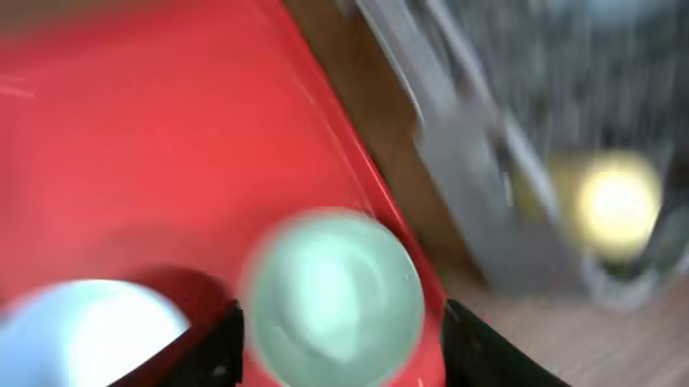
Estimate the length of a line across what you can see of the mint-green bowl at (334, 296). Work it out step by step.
Actual size ≈ 13.0 cm
Edges: (243, 299), (423, 299)
Size in pixels = 423 - 243 = 180 px
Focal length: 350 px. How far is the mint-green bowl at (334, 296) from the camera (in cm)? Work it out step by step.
Depth = focal length × actual size / size in pixels = 350 × 13.0 / 180 = 25.3 cm
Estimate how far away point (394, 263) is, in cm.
26.4
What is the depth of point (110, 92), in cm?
26.1
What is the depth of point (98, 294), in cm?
22.7
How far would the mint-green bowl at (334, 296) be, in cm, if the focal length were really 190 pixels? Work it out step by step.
Depth = focal length × actual size / size in pixels = 190 × 13.0 / 180 = 13.7 cm
